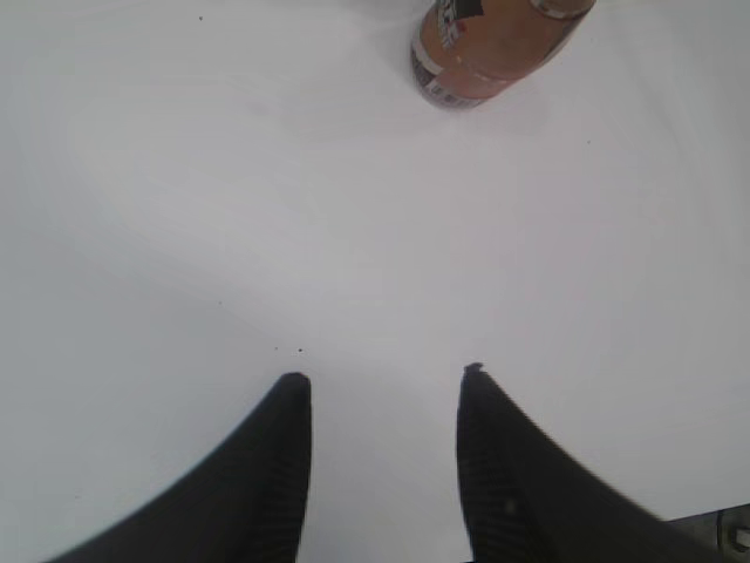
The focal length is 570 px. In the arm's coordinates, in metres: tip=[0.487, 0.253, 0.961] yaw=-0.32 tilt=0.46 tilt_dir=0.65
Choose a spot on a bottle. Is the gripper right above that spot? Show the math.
Bottle: at (475, 47)
Spot straight below the gripper: (284, 324)
Gap right in the picture ≈ 0.074 m
Gap up in the picture ≈ 0.128 m
Picture right, in the arm's axes = (cos(yaw), sin(yaw)) = (cos(-0.32), sin(-0.32)) = (0.949, -0.315)
Picture up, in the arm's axes = (-sin(yaw), cos(yaw)) = (0.315, 0.949)
Move = gap right · picture right + gap up · picture up = 0.074 · (0.949, -0.315) + 0.128 · (0.315, 0.949) = (0.111, 0.098) m
Goal = tip + move = (0.487, 0.253) + (0.111, 0.098) = (0.598, 0.351) m
Distance to move = √(0.111² + 0.098²) = 0.148 m
Lined up (within 0.02 m)? 0.148 ≥ 0.02, so no
